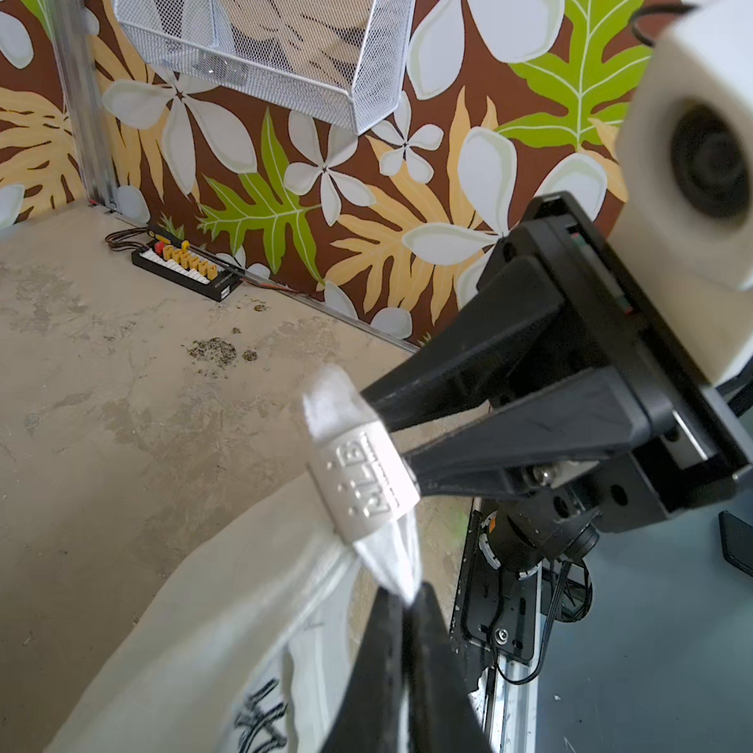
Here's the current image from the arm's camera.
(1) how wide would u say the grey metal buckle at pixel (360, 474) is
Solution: Approximately 2.0 cm
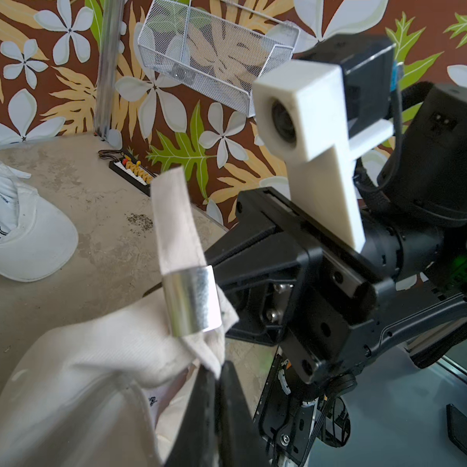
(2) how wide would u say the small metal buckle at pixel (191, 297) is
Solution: Approximately 1.9 cm
